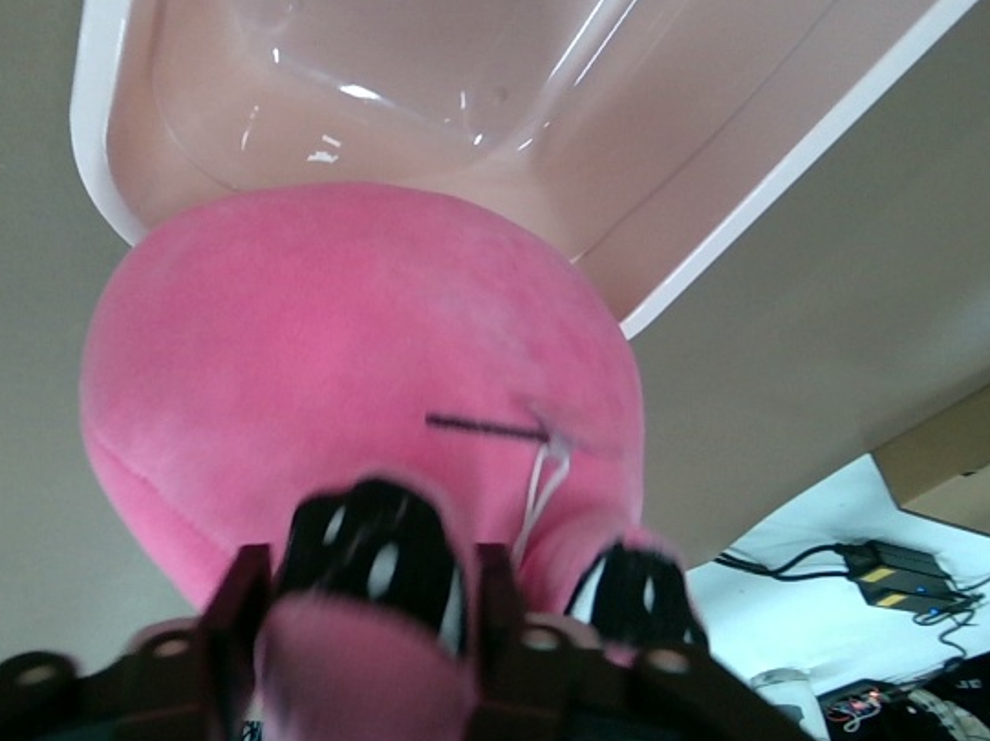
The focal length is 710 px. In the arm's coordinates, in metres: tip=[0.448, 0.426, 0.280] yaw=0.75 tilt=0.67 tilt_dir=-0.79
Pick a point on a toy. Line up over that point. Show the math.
Toy: at (365, 381)
Spot straight below the gripper: (375, 59)
Gap right in the picture: about -0.002 m
Gap up in the picture: about 0.015 m, ignoring height (the point only appears below the landing spot because of the viewpoint)
Picture right, in the arm's axes = (cos(yaw), sin(yaw)) = (cos(0.75), sin(0.75)) = (0.732, 0.682)
Picture up, in the arm's axes = (-sin(yaw), cos(yaw)) = (-0.682, 0.732)
Move = gap right * picture right + gap up * picture up = -0.002 * (0.732, 0.682) + 0.015 * (-0.682, 0.732) = (-0.012, 0.010) m
Goal = tip + move = (0.448, 0.426) + (-0.012, 0.010) = (0.436, 0.436) m
Length of the move = sqrt((-0.012)^2 + 0.010^2) = 0.016 m
Lined up already (within 0.02 m)? 0.016 < 0.02, so yes
